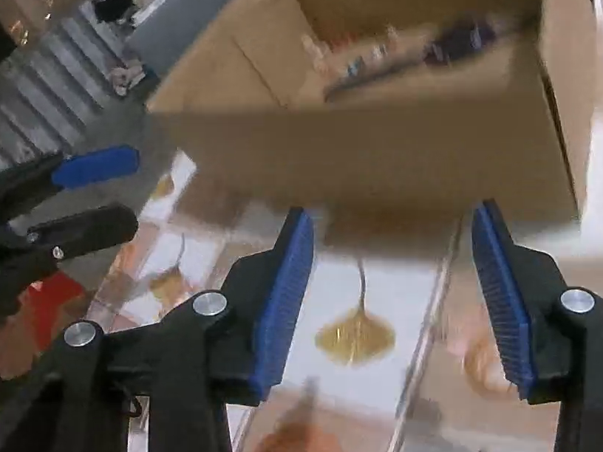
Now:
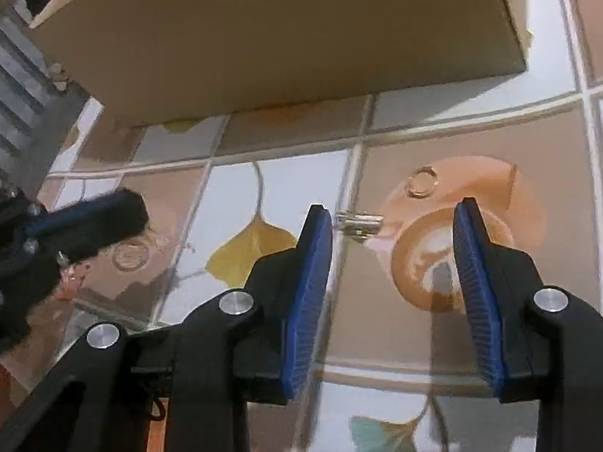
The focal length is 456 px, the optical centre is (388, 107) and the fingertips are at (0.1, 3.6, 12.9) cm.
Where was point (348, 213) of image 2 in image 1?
[434, 321]
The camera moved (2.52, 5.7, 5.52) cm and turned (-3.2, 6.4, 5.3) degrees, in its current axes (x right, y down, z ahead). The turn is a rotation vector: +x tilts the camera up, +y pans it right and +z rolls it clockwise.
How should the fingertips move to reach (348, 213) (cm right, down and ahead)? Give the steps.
Match in image 1: (434, 321)
Lens distortion: too large to triangulate
Estimated depth ~ 17.8 cm
Right of the camera = (x - centre x) * depth / focal length = (348 - 388) * 17.8 / 456 = -1.6 cm
Down from the camera = (y - centre y) * depth / focal length = (213 - 107) * 17.8 / 456 = 4.1 cm
Offset = (right, down, depth) - fingertips = (-1.6, 4.1, 17.8) - (0.1, 3.6, 12.9) = (-1.7, 0.5, 4.9) cm
If I closed now, would that point be between the fingertips? no
